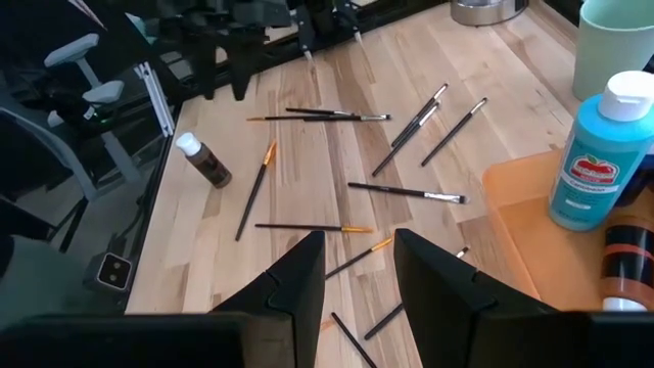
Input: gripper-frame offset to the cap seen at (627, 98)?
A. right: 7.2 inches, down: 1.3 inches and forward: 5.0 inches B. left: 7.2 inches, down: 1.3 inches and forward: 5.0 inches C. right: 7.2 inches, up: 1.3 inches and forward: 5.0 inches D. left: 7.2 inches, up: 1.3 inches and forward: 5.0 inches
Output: C.
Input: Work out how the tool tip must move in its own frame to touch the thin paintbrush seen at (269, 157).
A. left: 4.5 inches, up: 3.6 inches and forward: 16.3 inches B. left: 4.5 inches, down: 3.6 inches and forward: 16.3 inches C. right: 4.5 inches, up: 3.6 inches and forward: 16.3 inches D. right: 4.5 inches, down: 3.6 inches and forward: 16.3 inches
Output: B.
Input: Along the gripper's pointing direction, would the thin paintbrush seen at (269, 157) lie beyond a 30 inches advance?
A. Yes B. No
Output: B.
